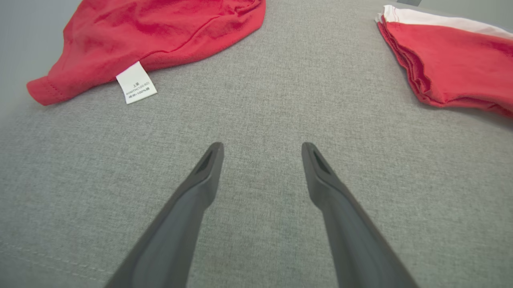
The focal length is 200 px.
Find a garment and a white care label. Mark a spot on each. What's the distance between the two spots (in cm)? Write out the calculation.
Garment: at (164, 33), depth ≈ 18.7 cm
White care label: at (134, 80), depth ≈ 16.9 cm
Difference in the image plane ≈ 5.5 cm
Depth difference = 18.7 - 16.9 = 1.8 cm
Straight-line distance = √(difference in the image plane² + depth difference²) = √(5.5² + 1.8²) = 5.8 cm
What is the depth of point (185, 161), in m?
0.140
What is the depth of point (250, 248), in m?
0.120
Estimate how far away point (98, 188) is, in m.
0.130
